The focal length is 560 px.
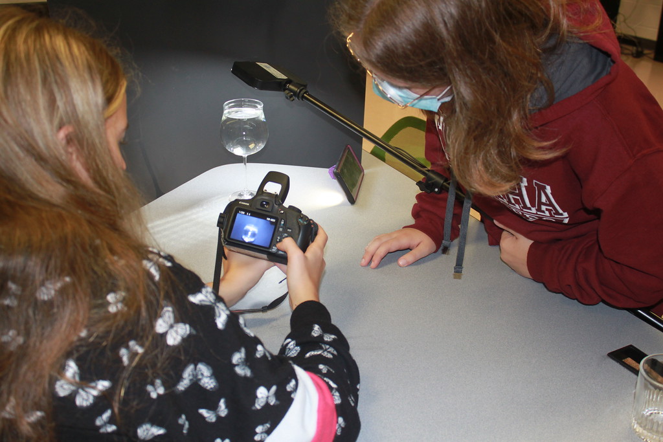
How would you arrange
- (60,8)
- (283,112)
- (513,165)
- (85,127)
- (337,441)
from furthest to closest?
(283,112), (60,8), (513,165), (337,441), (85,127)

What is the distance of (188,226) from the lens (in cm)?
114

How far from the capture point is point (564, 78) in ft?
2.52

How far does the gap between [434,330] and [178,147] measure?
2.44ft

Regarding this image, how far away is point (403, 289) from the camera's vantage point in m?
0.97

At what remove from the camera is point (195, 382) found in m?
0.53

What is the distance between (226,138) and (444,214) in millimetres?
519

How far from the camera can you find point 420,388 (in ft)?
2.50

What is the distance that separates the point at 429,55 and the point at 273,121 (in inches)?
28.7

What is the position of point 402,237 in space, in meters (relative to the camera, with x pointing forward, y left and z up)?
(1.05, -0.13, -0.03)

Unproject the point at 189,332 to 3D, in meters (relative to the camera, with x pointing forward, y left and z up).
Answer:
(0.52, 0.13, -0.10)

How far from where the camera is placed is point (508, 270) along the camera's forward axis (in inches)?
40.1

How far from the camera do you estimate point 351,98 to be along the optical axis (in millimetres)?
1349

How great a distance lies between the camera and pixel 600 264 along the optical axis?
0.88m

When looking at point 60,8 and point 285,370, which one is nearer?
point 285,370

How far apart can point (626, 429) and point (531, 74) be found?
463 millimetres

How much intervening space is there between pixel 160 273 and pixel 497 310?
1.91ft

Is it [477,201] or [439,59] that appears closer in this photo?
[439,59]

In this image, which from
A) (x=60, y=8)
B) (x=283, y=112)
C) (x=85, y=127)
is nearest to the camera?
(x=85, y=127)

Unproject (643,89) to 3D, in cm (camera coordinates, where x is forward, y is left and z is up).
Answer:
(84, -47, 20)

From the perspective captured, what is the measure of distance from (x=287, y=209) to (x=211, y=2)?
0.56 m

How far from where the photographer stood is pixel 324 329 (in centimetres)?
74

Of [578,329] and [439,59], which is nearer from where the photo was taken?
[439,59]
